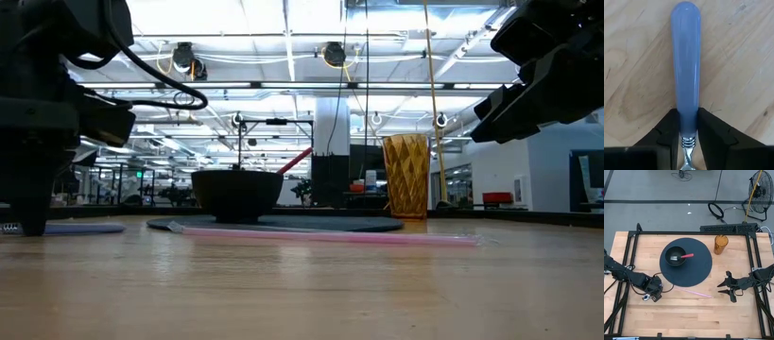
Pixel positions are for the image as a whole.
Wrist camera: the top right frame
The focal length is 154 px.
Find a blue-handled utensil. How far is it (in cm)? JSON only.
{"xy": [685, 61], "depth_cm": 8.5}
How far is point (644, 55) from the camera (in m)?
0.090
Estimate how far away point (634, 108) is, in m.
0.098
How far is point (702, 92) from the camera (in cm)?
9.7
